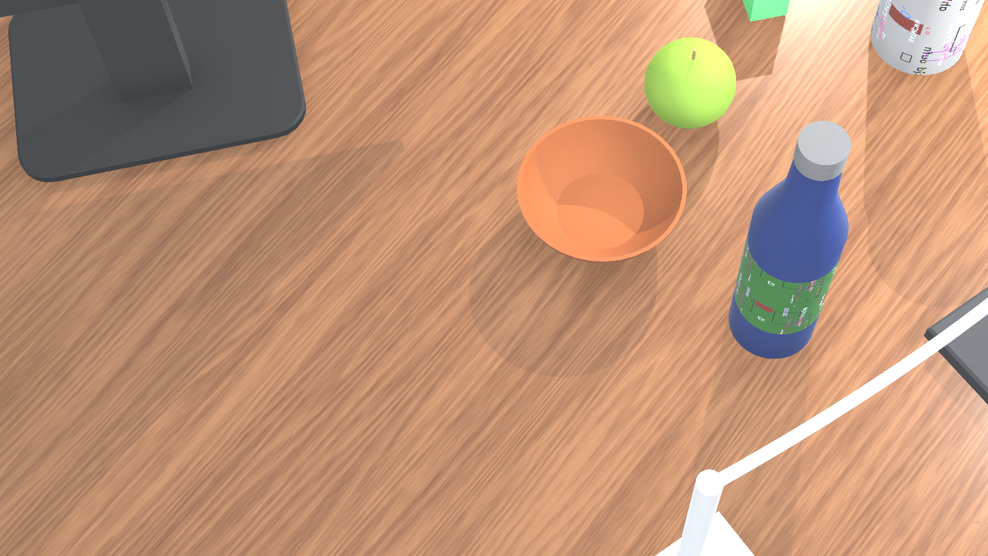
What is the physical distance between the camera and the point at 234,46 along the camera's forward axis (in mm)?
1170

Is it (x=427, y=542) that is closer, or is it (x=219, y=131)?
(x=427, y=542)

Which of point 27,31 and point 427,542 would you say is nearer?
point 427,542

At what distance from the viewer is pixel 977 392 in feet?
3.356

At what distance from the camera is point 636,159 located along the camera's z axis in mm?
1102

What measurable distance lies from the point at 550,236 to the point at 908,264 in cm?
25.7

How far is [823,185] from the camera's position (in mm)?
866

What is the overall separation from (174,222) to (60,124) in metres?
0.125

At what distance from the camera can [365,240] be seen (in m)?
1.097

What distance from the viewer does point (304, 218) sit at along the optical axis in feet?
3.633

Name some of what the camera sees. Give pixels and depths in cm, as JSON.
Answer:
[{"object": "bottle", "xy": [792, 248], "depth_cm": 91.2}]

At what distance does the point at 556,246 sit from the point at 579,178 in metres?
0.085

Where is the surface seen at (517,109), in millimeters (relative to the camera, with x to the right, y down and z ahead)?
(18, -129, 1145)

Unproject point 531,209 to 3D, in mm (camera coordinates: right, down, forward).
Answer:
(27, -49, 1076)

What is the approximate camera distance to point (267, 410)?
1.037 metres

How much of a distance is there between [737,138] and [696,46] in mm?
81

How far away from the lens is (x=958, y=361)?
3.354ft

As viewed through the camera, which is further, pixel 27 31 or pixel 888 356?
pixel 27 31
